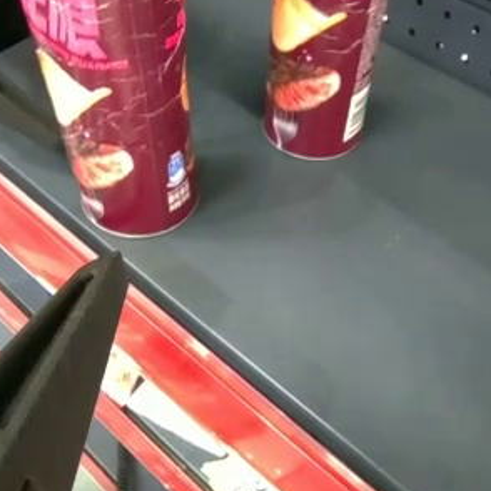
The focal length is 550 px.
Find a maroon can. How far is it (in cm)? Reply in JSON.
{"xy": [111, 32], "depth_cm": 20.2}
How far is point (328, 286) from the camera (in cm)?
28.6
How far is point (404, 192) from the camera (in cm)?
33.2
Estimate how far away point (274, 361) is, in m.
0.257
